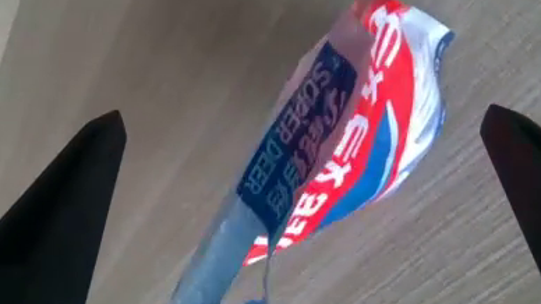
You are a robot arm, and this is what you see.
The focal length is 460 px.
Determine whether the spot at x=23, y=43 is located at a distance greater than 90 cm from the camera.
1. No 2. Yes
1. No
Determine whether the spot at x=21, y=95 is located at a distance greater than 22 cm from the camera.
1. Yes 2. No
1. Yes
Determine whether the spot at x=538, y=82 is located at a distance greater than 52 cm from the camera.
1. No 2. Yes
1. No
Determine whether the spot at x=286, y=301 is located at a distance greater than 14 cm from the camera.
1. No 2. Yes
2. Yes
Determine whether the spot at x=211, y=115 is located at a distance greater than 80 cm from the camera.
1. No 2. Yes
1. No
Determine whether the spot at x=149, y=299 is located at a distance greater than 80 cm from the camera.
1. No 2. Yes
1. No
